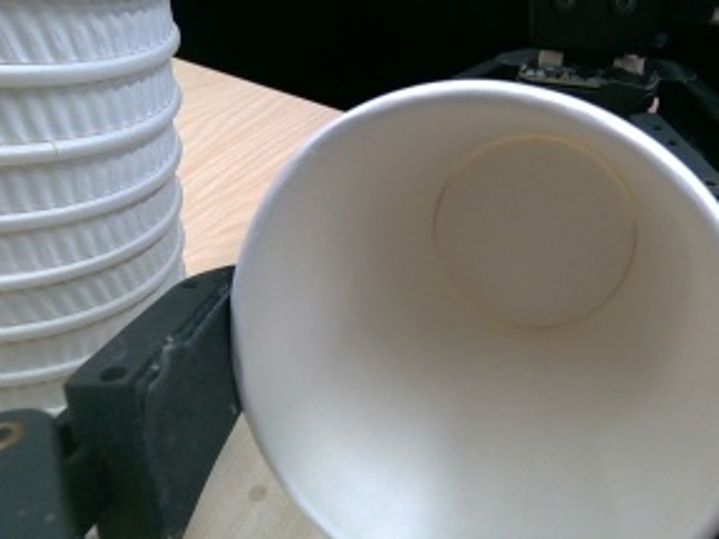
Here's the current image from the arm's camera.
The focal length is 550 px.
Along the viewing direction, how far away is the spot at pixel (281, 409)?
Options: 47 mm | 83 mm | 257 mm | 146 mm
83 mm
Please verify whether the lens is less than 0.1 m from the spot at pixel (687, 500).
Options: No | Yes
Yes
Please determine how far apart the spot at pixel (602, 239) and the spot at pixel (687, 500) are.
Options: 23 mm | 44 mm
44 mm
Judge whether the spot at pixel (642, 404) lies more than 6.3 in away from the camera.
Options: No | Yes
No
